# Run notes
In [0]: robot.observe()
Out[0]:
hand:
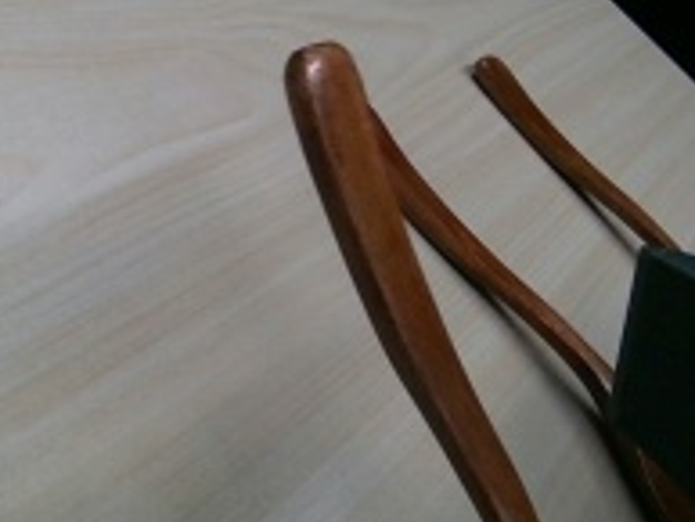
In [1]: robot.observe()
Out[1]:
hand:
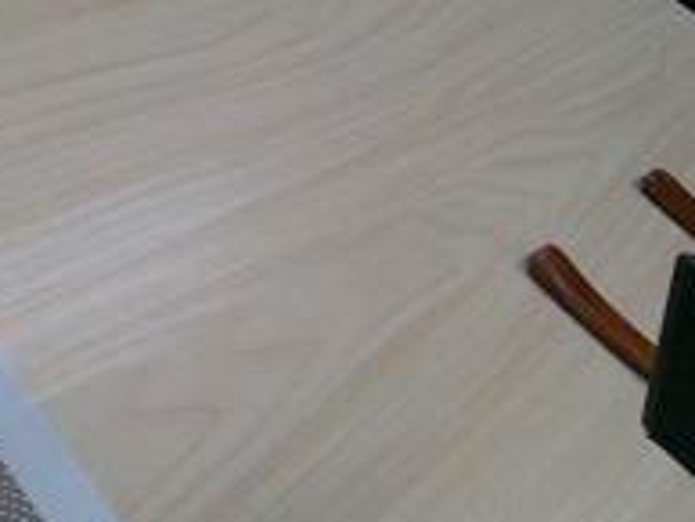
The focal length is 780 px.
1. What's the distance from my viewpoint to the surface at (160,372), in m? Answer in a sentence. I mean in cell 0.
The surface at (160,372) lies at roughly 0.155 m from the camera.
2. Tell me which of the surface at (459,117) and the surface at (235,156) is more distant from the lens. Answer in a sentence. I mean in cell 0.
Between the surface at (459,117) and the surface at (235,156), the greater distance from the camera belongs to the surface at (459,117).
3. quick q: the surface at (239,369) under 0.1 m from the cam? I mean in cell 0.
no
